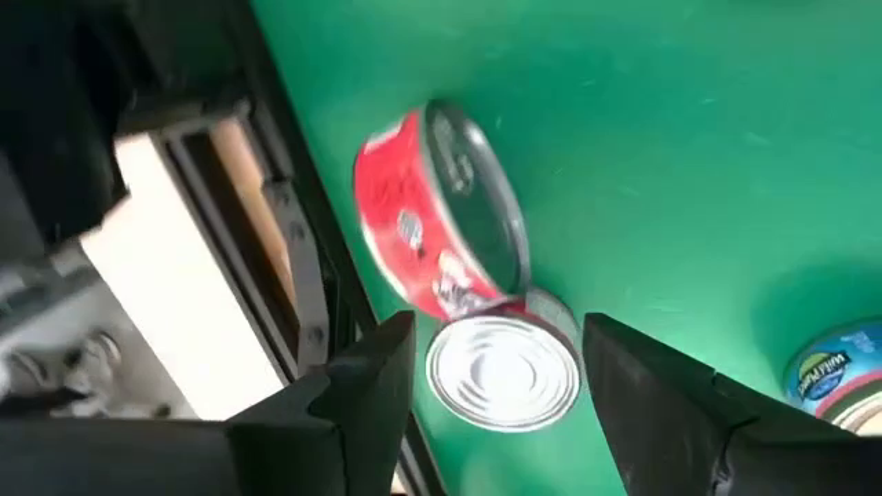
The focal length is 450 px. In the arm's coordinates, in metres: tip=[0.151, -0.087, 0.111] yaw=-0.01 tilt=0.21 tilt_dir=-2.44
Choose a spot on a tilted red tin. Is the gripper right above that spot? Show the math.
Tilted red tin: pixel (440, 207)
Where the gripper would land: (508, 169)
Offset right in the image ≈ -0.020 m
Offset up in the image ≈ 0.012 m, ignoring height (the point only appears below the landing spot because of the viewpoint)
Image right, in the arm's axes = (cos(yaw), sin(yaw)) = (cos(-0.01), sin(-0.01)) = (1.000, -0.010)
Image up, in the arm's axes = (-sin(yaw), cos(yaw)) = (0.010, 1.000)
Move = offset right * image right + offset up * image up = -0.020 * (1.000, -0.010) + 0.012 * (0.010, 1.000) = (-0.020, 0.012) m
Target = tip + move = (0.151, -0.087) + (-0.020, 0.012) = (0.131, -0.075) m
Length of the move = sqrt((-0.020)^2 + 0.012^2) = 0.023 m
Lined up (within 0.02 m)? 0.023 >= 0.02, so no
